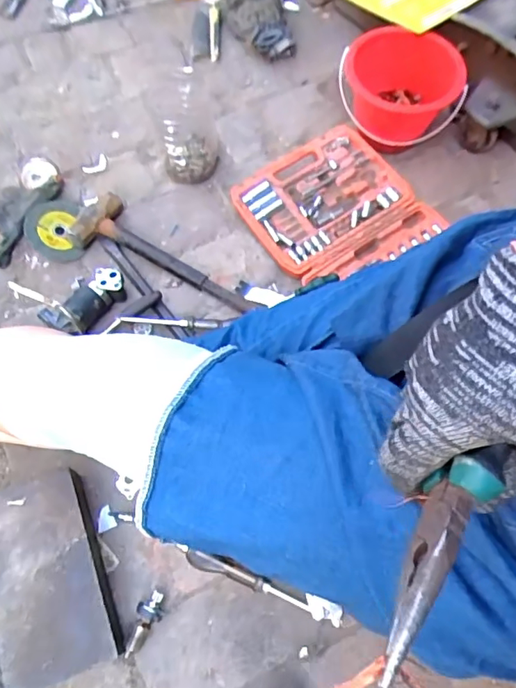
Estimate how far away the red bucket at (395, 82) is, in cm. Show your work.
Opposite edges: (339, 89), (467, 89)
Real span ≈ 20.8 cm
Apparent span = 467 - 339 = 128 px
Focal length ≈ 540 px
Depth = focal length * real span / apparent span = 540 * 20.8 / 128 = 87.8 cm
